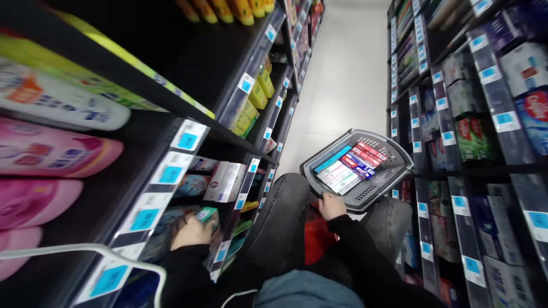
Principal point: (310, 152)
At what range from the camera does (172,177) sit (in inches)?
10.48

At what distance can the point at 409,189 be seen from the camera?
815mm

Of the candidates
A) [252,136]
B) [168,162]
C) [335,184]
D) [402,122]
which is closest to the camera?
[168,162]

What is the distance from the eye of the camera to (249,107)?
1.984ft

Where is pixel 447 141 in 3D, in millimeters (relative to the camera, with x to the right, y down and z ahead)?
(581, -64, 583)

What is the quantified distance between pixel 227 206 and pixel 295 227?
0.331 metres

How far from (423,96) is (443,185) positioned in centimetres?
69.0

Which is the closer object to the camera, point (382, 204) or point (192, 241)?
point (192, 241)

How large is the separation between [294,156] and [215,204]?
0.638 m

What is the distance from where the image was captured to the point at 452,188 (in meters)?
0.533

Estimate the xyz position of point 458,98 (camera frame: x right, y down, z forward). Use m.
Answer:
(0.620, -0.302, 0.577)

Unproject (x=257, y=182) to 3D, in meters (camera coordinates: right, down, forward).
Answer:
(-0.342, 0.256, 0.888)

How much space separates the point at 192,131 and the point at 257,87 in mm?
451

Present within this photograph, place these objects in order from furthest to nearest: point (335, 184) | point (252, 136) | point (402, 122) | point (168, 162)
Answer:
point (402, 122) > point (335, 184) > point (252, 136) > point (168, 162)

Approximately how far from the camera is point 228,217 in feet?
1.753

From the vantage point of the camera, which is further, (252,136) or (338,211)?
(252,136)

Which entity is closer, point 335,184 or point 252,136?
point 252,136

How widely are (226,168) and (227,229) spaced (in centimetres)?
31.0

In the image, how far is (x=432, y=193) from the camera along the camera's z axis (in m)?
0.632

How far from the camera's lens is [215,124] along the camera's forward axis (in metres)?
0.365

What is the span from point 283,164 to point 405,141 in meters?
0.917

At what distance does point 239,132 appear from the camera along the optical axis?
613 millimetres

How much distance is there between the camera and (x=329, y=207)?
397mm
